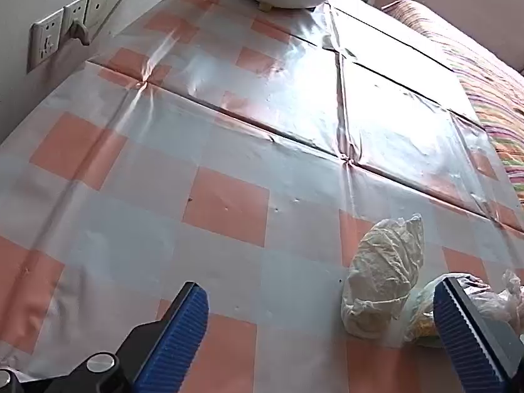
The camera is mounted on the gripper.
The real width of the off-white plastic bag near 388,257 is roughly 2 inches.
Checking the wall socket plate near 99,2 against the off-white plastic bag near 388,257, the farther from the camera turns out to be the wall socket plate.
